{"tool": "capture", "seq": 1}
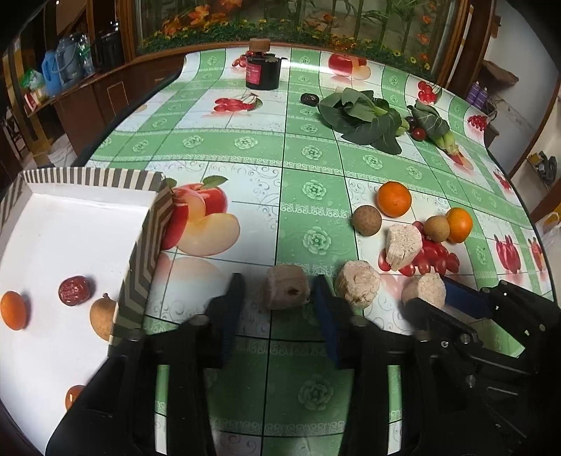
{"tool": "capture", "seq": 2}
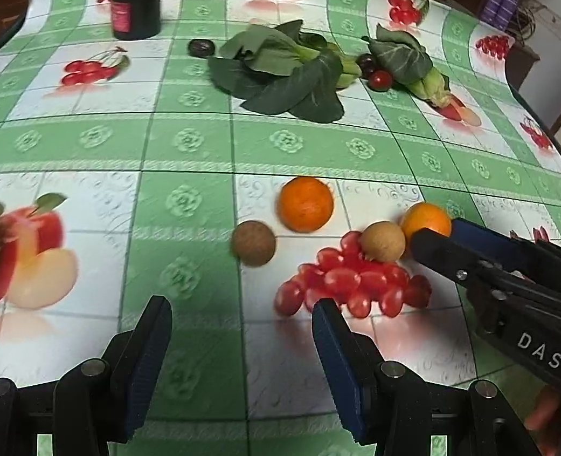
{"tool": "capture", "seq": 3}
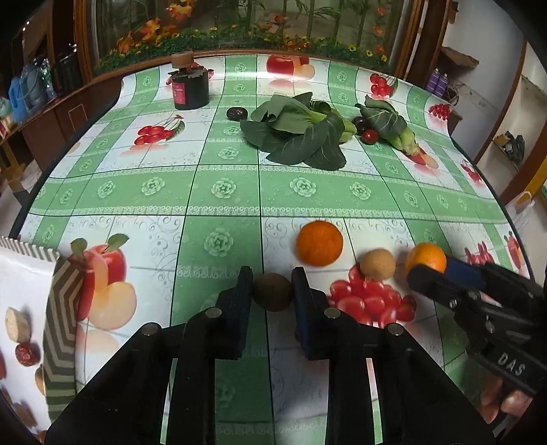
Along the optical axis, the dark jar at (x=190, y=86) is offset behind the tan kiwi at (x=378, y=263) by 11 centimeters.
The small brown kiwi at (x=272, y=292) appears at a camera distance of 11 centimeters.
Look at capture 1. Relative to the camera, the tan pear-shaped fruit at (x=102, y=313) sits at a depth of 8 centimeters.
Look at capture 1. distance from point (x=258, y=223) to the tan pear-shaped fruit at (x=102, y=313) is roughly 12 centimeters
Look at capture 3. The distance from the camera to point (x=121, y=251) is 13 centimeters.
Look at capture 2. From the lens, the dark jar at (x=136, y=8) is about 26 centimeters away.
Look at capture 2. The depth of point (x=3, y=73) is 23 centimeters.
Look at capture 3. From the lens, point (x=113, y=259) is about 12 centimeters away.
